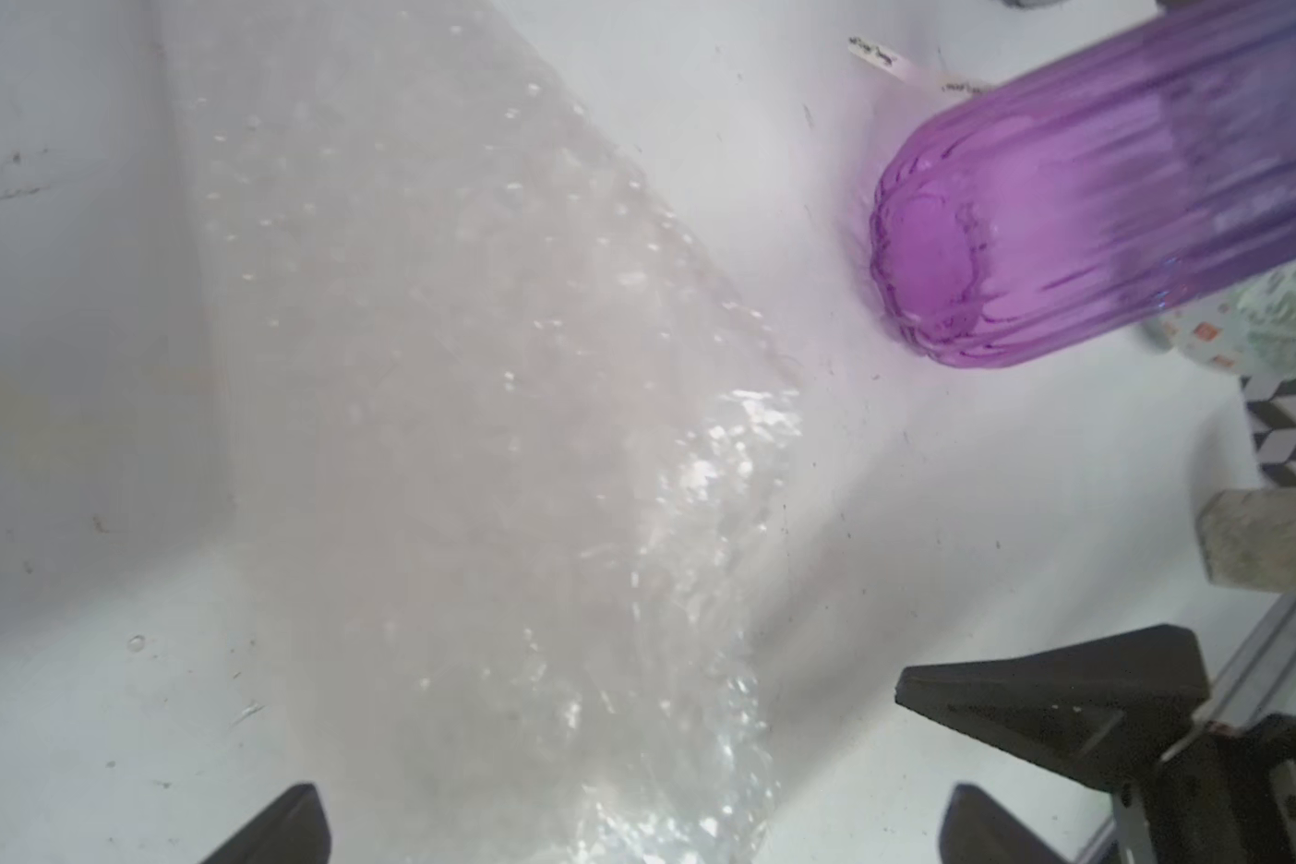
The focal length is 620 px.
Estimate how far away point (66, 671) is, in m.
0.15
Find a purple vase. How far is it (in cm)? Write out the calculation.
Position in the image: (1219, 142)
Edge pixels: (1129, 31), (1231, 283)
Size in the image = √((1231 − 1129)² + (283 − 31)²) = 272 px
Physical size ≈ 8.6 cm
Depth = focal length × physical size ÷ size in the image = 620 × 8.6 ÷ 272 = 19.6 cm
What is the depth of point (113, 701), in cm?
15.6
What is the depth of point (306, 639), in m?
0.18
